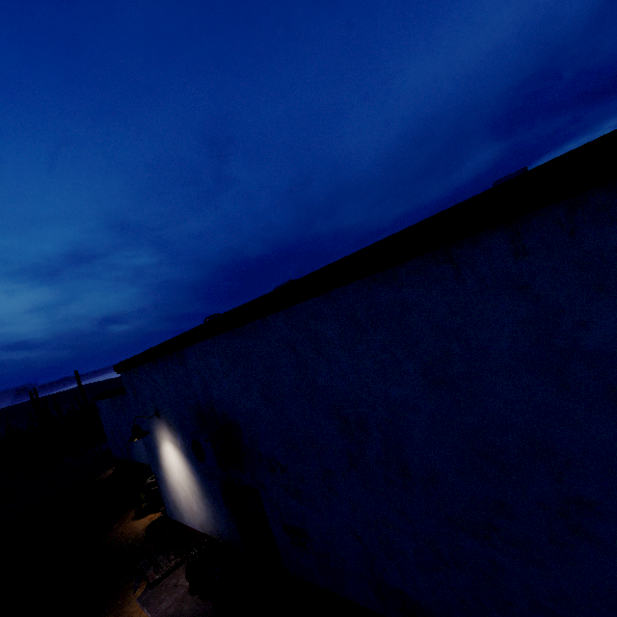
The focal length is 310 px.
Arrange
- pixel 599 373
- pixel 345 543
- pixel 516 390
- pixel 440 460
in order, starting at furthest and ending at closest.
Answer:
pixel 345 543
pixel 440 460
pixel 516 390
pixel 599 373

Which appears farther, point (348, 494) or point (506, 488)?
point (348, 494)

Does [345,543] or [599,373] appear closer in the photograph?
[599,373]

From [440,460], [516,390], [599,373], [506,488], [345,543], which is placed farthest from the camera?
[345,543]

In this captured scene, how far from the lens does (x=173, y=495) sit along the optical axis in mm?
7637

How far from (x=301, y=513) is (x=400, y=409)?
8.60 feet

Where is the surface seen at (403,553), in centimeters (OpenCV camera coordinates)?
(106, 275, 346)

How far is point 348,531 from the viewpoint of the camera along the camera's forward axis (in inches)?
155

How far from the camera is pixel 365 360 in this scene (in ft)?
10.7

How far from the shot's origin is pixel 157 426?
24.2ft

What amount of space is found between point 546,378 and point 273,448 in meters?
3.62

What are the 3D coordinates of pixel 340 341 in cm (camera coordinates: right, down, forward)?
(36, 37, 341)

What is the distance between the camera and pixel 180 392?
6199 mm

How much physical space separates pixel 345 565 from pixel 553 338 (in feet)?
12.9

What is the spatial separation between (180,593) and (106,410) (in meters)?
11.9

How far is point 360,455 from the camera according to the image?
11.7 feet

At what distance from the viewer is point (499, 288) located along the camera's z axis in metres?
2.35

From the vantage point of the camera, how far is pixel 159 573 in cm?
711

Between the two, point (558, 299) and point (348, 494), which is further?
point (348, 494)

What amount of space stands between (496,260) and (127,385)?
8.77 meters

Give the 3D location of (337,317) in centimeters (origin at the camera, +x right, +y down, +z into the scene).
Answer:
(32, 10, 337)

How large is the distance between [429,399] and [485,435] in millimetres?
510

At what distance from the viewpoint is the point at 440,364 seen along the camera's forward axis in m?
2.76
